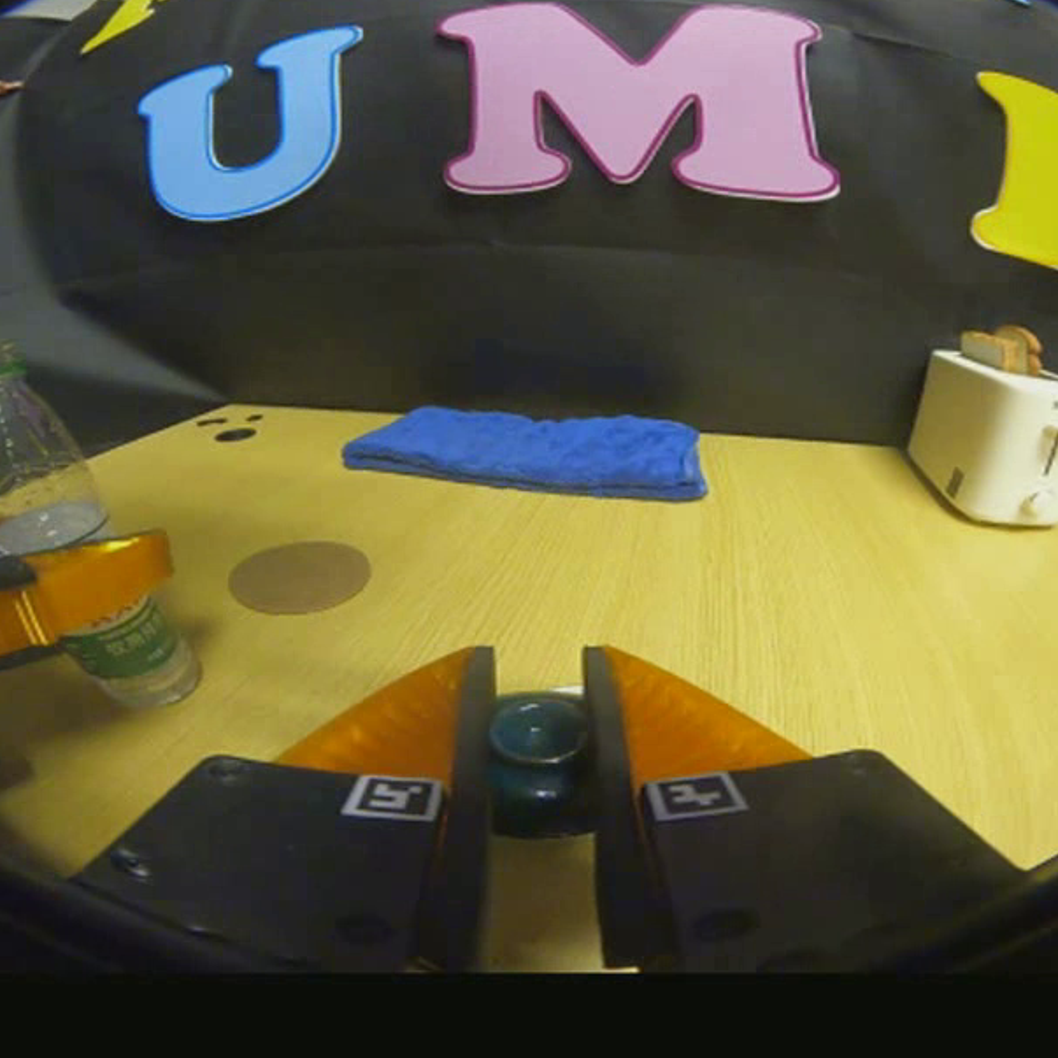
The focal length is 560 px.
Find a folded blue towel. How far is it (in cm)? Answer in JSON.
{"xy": [527, 450], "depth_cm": 57.6}
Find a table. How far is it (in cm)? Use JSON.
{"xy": [902, 630], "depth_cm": 28.7}
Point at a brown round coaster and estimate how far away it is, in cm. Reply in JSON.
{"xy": [297, 576], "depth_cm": 37.1}
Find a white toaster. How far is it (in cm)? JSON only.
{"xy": [1002, 457], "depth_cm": 37.3}
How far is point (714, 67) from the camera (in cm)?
41.0
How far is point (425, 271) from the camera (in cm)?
59.4
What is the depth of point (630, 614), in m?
0.33
